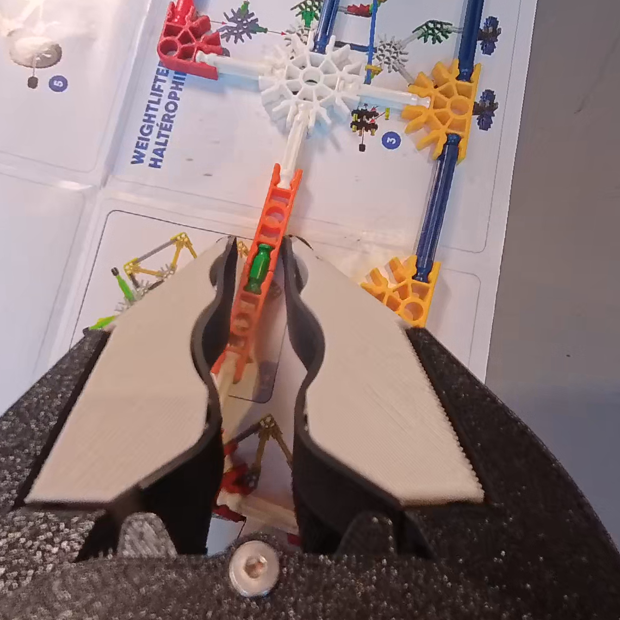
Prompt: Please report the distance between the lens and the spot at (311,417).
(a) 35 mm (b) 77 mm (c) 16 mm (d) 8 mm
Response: b

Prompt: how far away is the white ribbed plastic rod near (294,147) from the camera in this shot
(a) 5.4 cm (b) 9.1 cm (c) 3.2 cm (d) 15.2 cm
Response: d

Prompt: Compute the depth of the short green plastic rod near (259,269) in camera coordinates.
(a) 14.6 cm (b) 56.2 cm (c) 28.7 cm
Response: a

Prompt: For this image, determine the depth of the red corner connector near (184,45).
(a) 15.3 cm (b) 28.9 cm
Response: a

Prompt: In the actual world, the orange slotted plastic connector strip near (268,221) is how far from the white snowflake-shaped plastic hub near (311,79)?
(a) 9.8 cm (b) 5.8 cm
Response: b

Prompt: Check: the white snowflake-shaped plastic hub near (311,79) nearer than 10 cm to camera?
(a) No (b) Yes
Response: a

